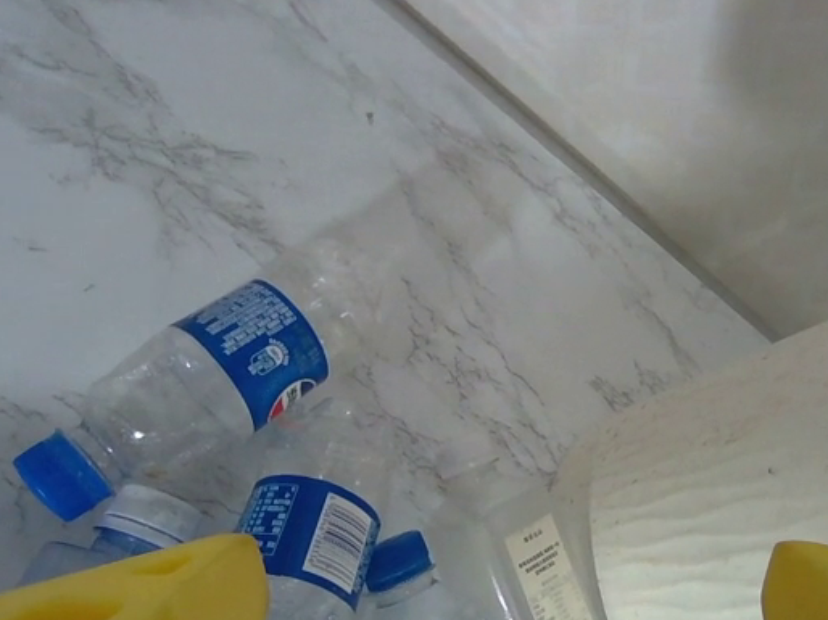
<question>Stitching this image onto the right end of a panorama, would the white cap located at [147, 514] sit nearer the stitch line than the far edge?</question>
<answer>yes</answer>
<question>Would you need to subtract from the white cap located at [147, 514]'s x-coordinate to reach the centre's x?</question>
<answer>no</answer>
